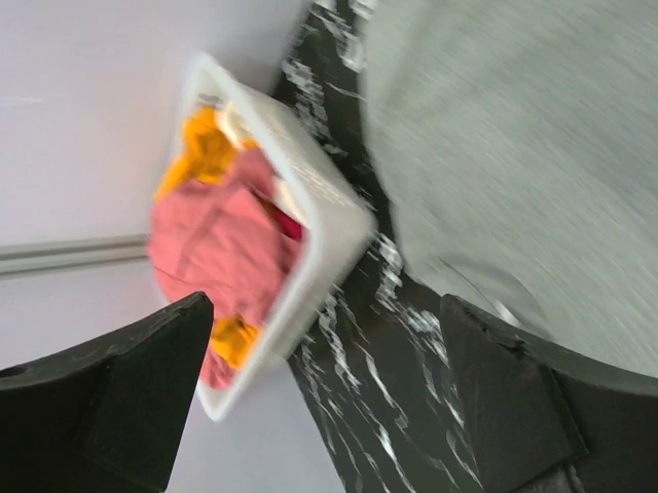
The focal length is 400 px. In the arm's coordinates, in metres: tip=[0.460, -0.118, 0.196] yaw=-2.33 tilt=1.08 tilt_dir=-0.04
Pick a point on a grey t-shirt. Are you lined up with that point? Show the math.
Grey t-shirt: pixel (510, 110)
Going straight down, the gripper lands at: (538, 258)
Error right in the image ≈ -0.024 m
Error up in the image ≈ 0.096 m
Image right, in the arm's axes = (cos(yaw), sin(yaw)) = (cos(-2.33), sin(-2.33)) = (-0.688, -0.725)
Image up, in the arm's axes = (-sin(yaw), cos(yaw)) = (0.725, -0.688)
Move = error right × image right + error up × image up = -0.024 × (-0.688, -0.725) + 0.096 × (0.725, -0.688) = (0.086, -0.049) m
Target = tip + move = (0.460, -0.118) + (0.086, -0.049) = (0.546, -0.167) m
Length of the move = √(0.086² + (-0.049)²) = 0.099 m
Lined up (within 0.02 m)? 0.099 ≥ 0.02, so no
